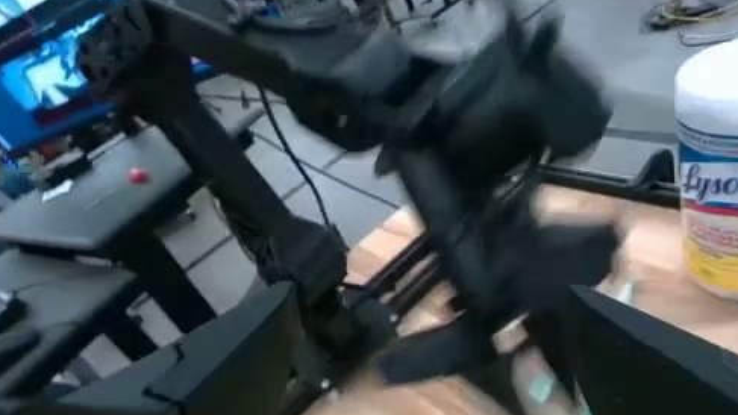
Q: What's the depth of the spot at (118, 20) in this frame?
a: 38 centimetres
b: 136 centimetres
c: 72 centimetres
d: 257 centimetres
A: a
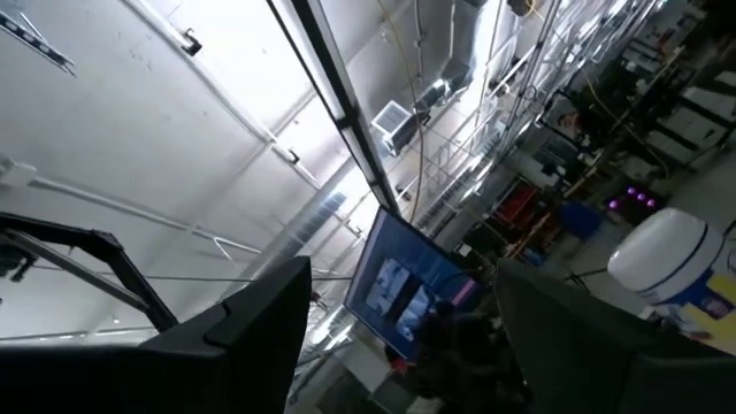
Q: What's the depth of the spot at (681, 308) in this frame?
a: 176 centimetres
b: 40 centimetres
c: 368 centimetres
d: 84 centimetres
A: b
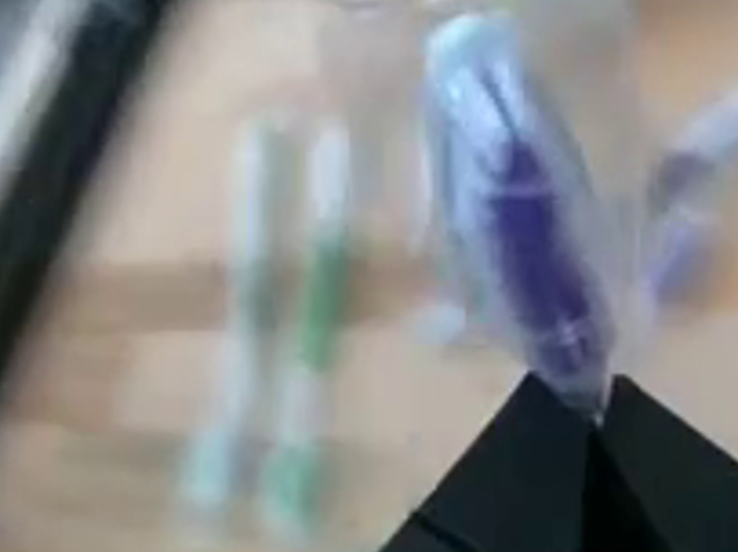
Q: What's the depth of the spot at (434, 306) in this frame?
a: 42 centimetres
b: 26 centimetres
A: a
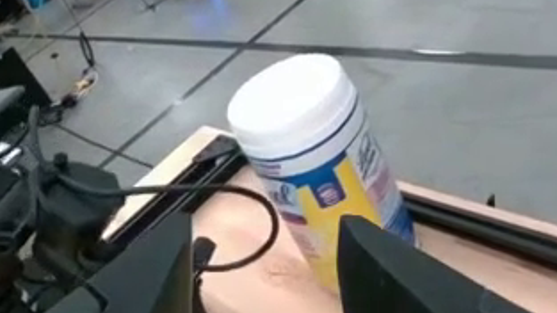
Q: What's the depth of the spot at (184, 80) in this frame?
a: 176 centimetres
b: 359 centimetres
A: b
